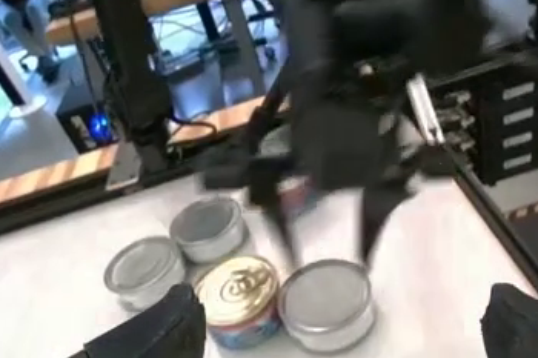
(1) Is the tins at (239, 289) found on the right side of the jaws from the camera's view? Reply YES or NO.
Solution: NO
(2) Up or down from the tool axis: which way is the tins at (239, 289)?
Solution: down
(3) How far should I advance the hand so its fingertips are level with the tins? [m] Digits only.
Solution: 0.324
